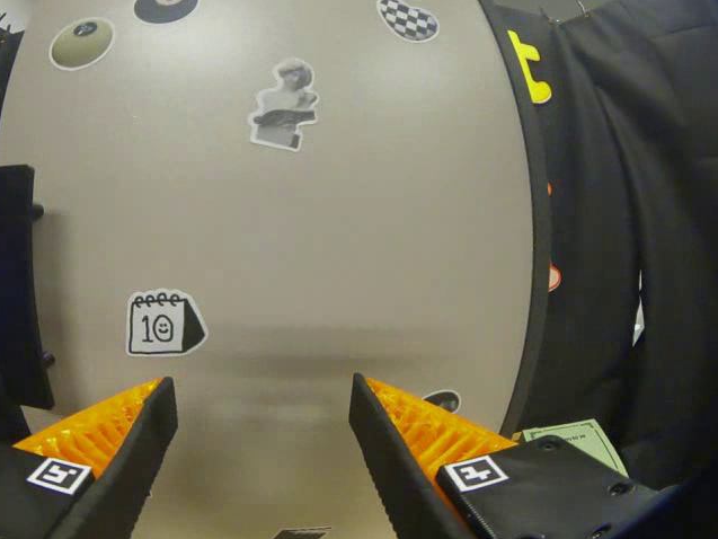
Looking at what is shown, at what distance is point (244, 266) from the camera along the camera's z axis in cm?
18.1

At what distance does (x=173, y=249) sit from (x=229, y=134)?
77 mm

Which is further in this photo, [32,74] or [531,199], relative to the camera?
[531,199]

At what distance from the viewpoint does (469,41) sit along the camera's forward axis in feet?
0.732

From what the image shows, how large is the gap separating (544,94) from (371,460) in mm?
324

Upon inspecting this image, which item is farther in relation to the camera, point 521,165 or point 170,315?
point 521,165

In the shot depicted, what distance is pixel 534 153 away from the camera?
0.791 feet

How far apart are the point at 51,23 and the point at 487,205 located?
333mm

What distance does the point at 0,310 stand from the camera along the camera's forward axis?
0.109m

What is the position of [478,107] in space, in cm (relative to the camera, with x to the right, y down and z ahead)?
(9.4, -12.5, 22.6)

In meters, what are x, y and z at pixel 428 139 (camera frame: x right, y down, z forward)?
(0.048, -0.091, 0.213)

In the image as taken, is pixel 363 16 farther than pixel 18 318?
Yes

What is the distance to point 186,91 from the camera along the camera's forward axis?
0.513 feet

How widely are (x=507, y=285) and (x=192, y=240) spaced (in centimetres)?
20.9

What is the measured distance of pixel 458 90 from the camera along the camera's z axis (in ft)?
0.720

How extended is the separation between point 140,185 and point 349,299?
13.6cm

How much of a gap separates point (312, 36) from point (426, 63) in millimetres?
82

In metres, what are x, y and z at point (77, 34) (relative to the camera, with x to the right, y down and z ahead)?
(-0.164, -0.167, 0.124)

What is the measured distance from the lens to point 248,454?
7.73 inches

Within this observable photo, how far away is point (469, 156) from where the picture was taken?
224 mm

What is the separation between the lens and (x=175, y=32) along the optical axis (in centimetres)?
14.8
